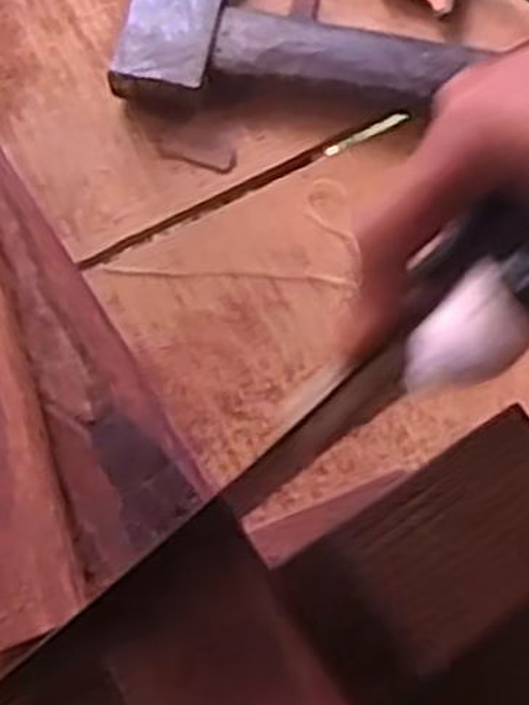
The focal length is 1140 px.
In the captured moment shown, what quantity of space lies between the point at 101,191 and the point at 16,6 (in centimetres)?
11.4

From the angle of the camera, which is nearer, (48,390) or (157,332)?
(48,390)

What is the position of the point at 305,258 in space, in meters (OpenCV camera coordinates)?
(0.020, -0.045, 0.541)

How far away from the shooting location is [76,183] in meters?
0.554

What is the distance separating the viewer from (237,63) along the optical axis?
54.0 cm

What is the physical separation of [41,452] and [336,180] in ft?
0.635

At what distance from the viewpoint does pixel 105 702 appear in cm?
45.3

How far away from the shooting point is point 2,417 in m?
0.454

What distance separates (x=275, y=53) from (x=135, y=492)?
22.1 cm

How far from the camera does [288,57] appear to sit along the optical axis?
1.766 feet

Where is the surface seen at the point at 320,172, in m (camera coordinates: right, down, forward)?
(0.027, -0.087, 0.546)

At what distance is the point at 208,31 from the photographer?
1.777ft

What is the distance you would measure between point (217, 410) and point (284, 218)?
96 millimetres

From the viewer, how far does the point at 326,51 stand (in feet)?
1.766

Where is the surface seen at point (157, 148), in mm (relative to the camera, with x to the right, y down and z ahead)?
(-52, -99, 551)

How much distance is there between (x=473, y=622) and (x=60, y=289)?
0.210m

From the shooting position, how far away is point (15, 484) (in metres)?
0.449

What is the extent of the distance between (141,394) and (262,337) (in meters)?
0.086

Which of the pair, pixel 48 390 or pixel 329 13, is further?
pixel 329 13

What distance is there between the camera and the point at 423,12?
0.561 m
